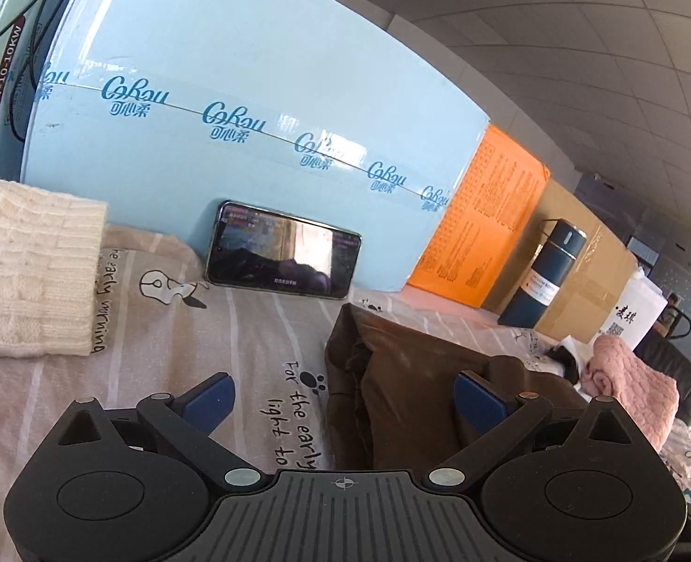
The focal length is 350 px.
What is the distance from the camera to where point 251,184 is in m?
0.291

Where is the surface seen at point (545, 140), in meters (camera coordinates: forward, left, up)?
(4.575, -3.185, 2.270)

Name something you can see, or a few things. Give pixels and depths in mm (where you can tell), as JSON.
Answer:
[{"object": "cream knit", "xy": [27, 273]}, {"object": "phone", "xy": [284, 260], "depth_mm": 328}, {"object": "brown leather-like garment", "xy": [415, 380]}, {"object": "pink knit", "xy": [633, 384], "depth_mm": 379}, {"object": "printed bedsheet", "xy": [251, 342], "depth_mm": 232}, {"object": "light blue box", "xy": [251, 86], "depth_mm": 244}]

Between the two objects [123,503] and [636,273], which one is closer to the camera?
[123,503]

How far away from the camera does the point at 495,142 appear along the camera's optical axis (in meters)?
0.464

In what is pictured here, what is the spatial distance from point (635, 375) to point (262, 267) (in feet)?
1.831

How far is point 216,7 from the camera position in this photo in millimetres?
191

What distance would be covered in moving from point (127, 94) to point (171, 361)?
7.78 inches

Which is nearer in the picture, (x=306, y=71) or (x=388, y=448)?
(x=388, y=448)

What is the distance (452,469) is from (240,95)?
28.3 cm

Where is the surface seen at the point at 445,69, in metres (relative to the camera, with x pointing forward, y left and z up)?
(3.690, -1.260, 2.676)

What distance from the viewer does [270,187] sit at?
30.3 cm

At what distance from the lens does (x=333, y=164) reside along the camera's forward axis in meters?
0.321

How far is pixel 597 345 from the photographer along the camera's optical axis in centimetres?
43.3

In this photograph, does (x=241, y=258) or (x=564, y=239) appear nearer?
(x=241, y=258)

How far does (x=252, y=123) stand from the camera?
0.262 m

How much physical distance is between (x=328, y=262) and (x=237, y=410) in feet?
0.681

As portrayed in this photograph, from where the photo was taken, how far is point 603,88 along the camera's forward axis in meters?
2.241
